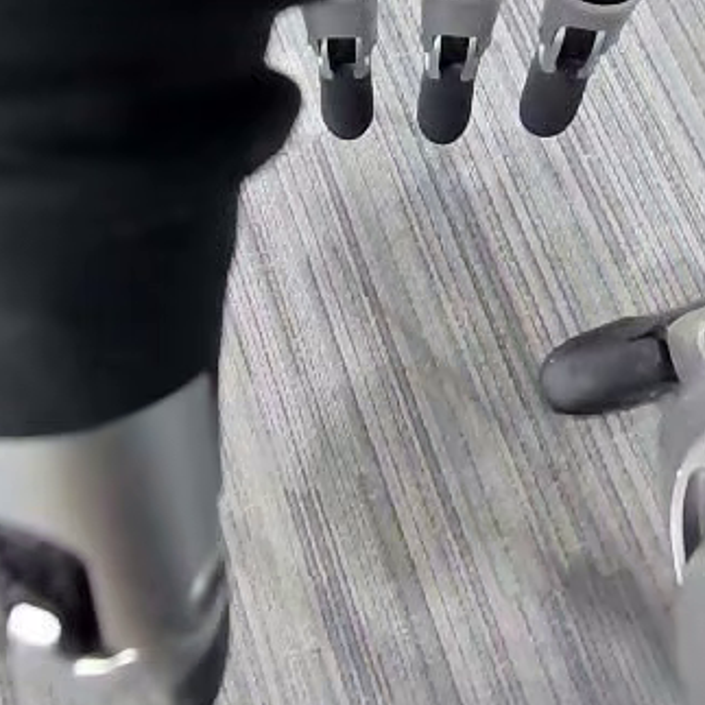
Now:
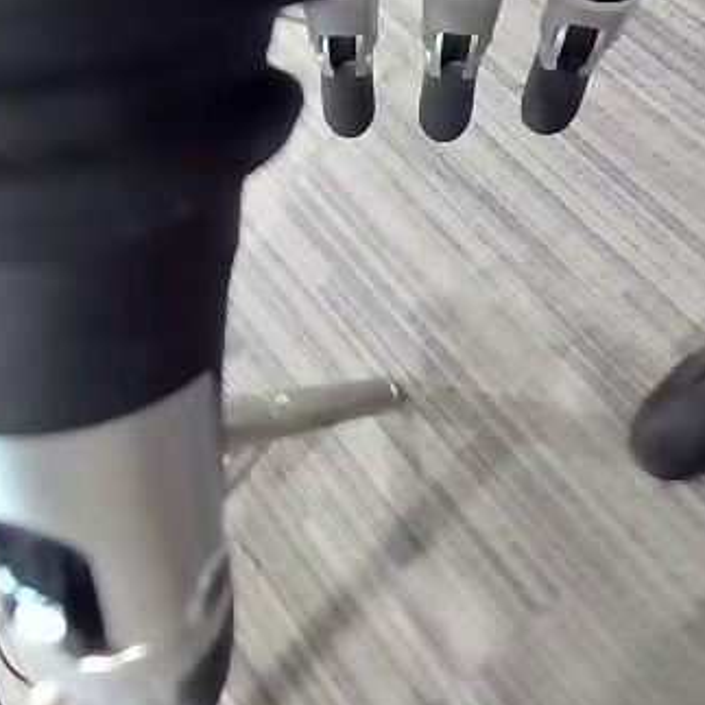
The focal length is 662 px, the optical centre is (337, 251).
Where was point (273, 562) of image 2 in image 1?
out of view
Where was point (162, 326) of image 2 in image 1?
on the gripper
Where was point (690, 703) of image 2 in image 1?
out of view
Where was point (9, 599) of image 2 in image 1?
on the gripper
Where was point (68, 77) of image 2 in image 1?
on the gripper
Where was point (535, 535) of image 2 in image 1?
hidden
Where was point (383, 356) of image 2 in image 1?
hidden
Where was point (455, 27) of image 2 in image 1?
on the gripper
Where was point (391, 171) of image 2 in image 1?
hidden
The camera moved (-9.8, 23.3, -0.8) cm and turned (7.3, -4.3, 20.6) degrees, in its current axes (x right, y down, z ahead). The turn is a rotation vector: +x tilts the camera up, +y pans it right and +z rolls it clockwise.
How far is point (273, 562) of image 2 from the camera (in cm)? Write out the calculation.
In image 1: out of view, so can't triangulate
Depth ≈ 66.7 cm
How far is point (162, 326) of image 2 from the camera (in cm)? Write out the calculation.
In image 1: it moves with the camera, so can't triangulate
Depth ≈ 6.9 cm
